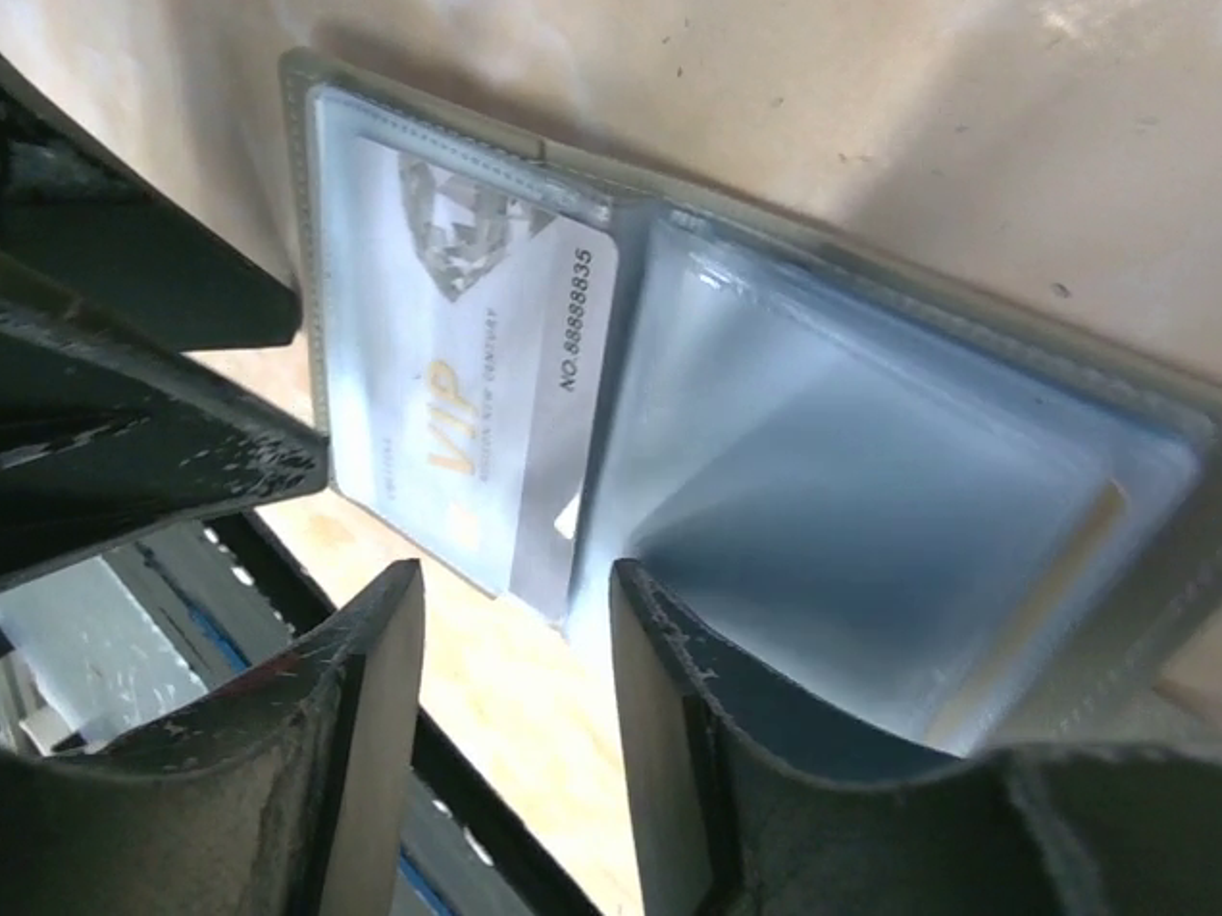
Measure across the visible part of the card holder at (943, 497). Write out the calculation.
True size ≈ 15.3 cm
Edge pixels: (309, 307), (1204, 617)
Size in pixels = √((1204 − 309)² + (617 − 307)²) = 947 px
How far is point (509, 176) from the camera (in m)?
0.124
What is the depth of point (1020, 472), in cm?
10.3
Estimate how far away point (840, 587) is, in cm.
12.6
